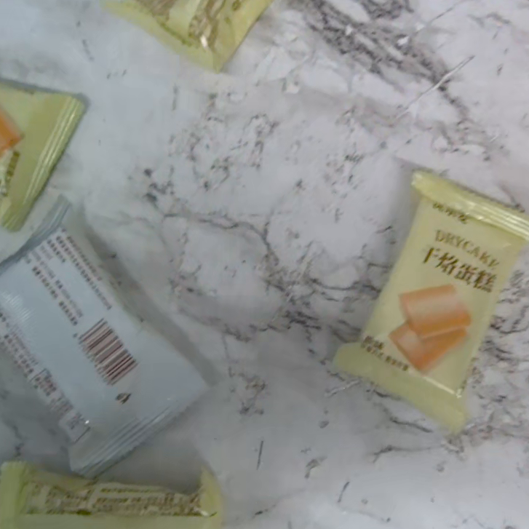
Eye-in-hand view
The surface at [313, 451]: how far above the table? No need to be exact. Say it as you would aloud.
zero centimetres

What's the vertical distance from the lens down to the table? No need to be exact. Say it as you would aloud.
nineteen centimetres

